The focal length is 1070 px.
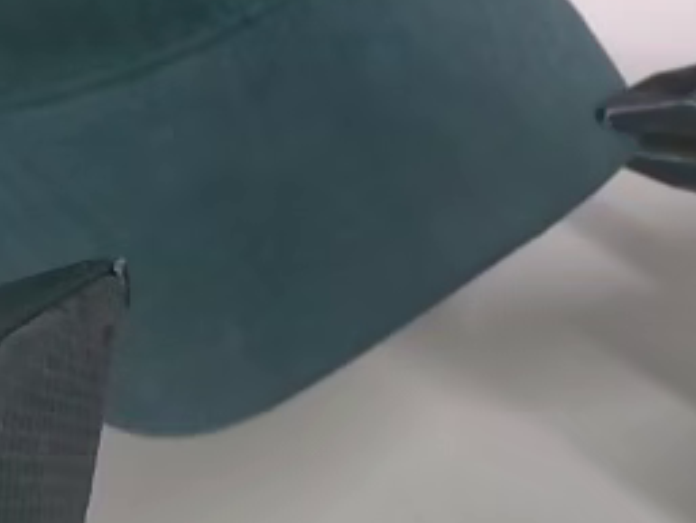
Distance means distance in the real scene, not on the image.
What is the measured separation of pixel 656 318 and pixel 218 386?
0.413ft

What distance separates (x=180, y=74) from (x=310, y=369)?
0.232ft

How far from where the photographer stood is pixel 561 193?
240 millimetres

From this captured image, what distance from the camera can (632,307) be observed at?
0.290m

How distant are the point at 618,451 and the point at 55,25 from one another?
166 mm

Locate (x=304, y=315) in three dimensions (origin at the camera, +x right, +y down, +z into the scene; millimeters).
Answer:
(-9, 12, 232)

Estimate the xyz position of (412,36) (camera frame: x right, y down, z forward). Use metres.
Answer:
(0.015, -0.052, 0.246)

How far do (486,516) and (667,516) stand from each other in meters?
0.043

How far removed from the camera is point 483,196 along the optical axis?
239mm

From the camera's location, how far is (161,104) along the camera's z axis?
235mm

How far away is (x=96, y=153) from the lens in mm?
235

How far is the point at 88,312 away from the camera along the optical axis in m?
0.092

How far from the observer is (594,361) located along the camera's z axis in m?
0.281

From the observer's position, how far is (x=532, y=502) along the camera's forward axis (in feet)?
0.844

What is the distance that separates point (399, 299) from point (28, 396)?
0.513ft

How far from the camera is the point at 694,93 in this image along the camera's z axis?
8.70 inches

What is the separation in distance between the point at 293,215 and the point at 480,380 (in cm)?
7.7

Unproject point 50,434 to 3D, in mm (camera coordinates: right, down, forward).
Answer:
(-23, 13, 84)
